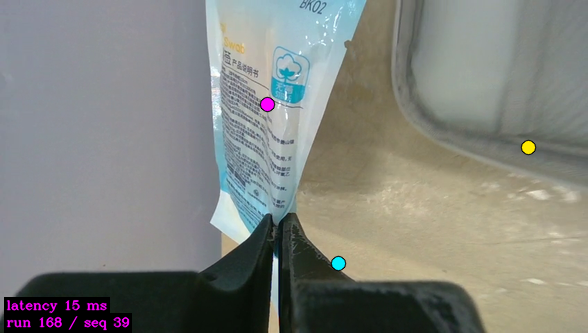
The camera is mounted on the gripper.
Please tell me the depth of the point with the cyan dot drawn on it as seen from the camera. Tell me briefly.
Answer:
232 mm from the camera.
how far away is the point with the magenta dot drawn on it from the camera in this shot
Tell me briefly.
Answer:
About 118 mm from the camera.
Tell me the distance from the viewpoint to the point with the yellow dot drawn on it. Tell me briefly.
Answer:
122 mm from the camera.
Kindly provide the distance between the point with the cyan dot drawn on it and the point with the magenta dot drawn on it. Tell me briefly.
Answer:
Just about 157 mm.
